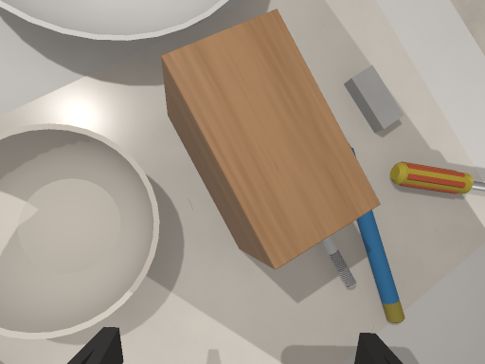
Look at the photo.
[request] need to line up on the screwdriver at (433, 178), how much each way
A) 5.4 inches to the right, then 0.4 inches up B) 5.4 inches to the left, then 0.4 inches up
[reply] A
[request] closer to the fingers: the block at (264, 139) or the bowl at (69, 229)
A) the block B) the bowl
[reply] A
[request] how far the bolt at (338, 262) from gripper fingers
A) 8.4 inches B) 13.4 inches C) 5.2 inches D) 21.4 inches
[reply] C
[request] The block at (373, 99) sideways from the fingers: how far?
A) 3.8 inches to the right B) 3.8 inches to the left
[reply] A
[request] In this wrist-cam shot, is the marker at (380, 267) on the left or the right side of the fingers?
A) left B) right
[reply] B
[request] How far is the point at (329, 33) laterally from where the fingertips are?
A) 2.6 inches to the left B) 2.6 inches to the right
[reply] B
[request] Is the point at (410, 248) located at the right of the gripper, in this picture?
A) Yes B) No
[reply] A
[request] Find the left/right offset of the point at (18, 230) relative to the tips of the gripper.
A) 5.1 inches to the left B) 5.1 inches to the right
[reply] A
